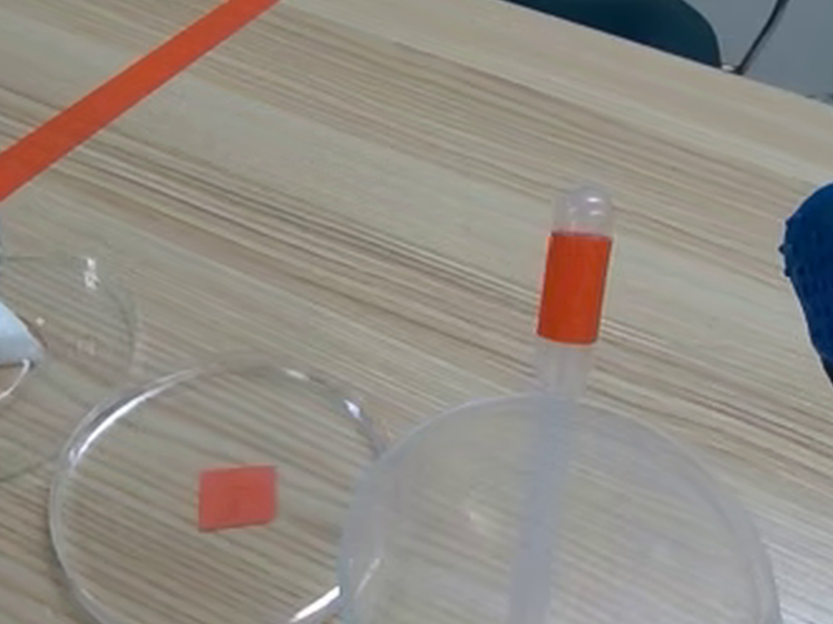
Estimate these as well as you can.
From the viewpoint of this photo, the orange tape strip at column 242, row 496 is 27.4 cm away.
